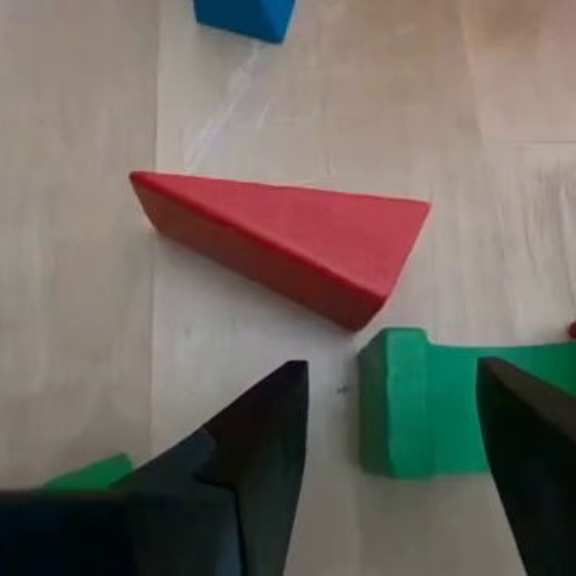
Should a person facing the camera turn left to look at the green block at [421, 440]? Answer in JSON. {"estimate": "yes"}
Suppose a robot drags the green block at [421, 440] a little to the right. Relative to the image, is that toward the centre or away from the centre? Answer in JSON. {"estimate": "away from the centre"}
